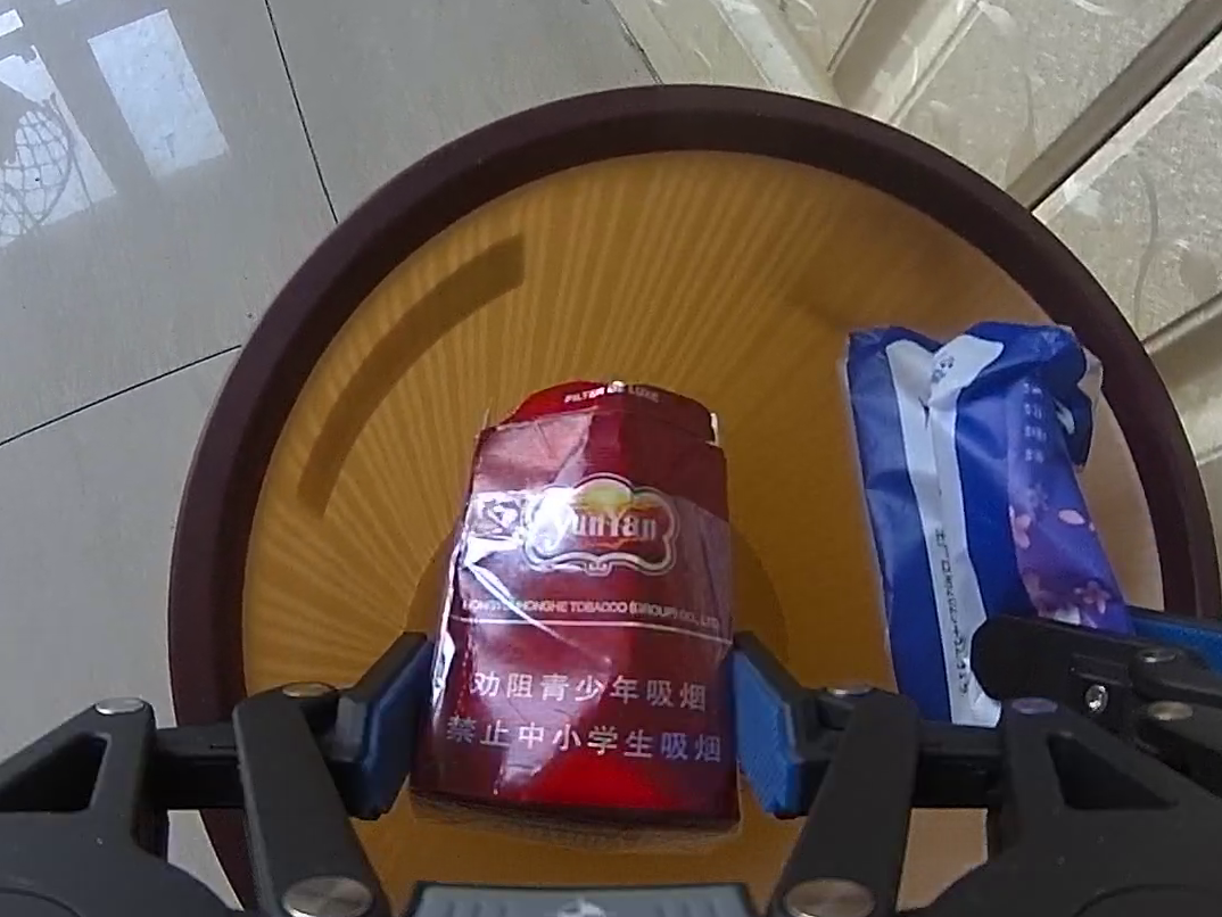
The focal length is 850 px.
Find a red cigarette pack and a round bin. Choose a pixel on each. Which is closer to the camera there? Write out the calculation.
Red cigarette pack: at (593, 604), depth: about 13.5 cm
Round bin: at (240, 445), depth: about 15.5 cm
Depths: 13.5 < 15.5
Closer: red cigarette pack
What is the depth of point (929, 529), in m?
0.17
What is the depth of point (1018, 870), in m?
0.06
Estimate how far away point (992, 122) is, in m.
0.25
